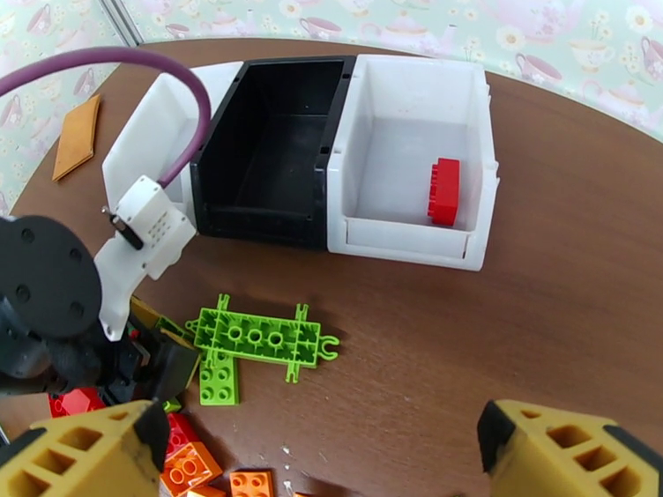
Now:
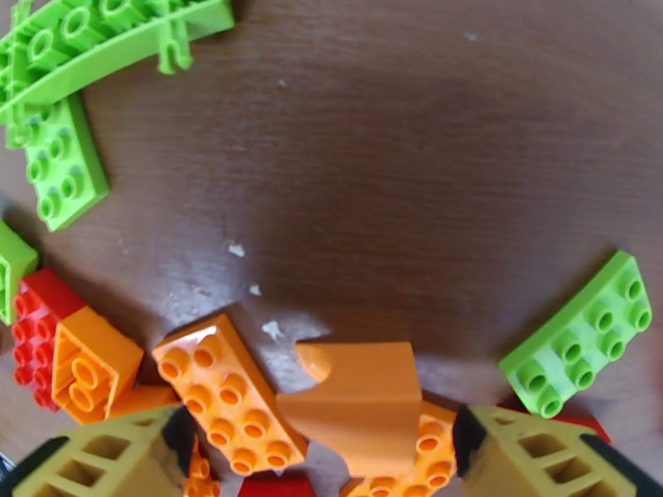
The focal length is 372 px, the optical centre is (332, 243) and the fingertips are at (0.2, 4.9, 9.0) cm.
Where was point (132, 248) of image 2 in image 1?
[239, 430]
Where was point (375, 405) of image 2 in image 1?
out of view
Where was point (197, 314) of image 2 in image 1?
[257, 466]
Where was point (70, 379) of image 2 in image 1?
[176, 466]
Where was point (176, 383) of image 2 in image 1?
[234, 489]
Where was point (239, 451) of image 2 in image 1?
out of view
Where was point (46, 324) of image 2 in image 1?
[179, 438]
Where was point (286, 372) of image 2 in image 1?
out of view
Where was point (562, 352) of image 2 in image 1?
out of view
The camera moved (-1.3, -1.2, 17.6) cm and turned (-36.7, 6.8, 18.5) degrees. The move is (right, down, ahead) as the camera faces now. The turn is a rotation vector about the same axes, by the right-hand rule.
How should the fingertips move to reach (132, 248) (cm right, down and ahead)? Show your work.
Same point in image 1: (239, 430)
Lens distortion: too large to triangulate
Depth: about 11.7 cm
Right of the camera: about -7.1 cm
Down from the camera: about 0.1 cm
Offset = (right, down, depth) - fingertips = (-7.1, 0.1, 11.7) - (0.2, 4.9, 9.0) = (-7.3, -4.8, 2.7) cm
Is that point where the fingertips would close? no
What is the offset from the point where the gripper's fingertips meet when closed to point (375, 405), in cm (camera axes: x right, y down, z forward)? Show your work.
Same point in image 1: out of view, so can't triangulate
Depth: about 8.3 cm
Right of the camera: about 1.0 cm
Down from the camera: about 3.9 cm
Offset = (right, down, depth) - fingertips = (1.0, 3.9, 8.3) - (0.2, 4.9, 9.0) = (0.8, -1.0, -0.7) cm
Is that point where the fingertips would close? maybe
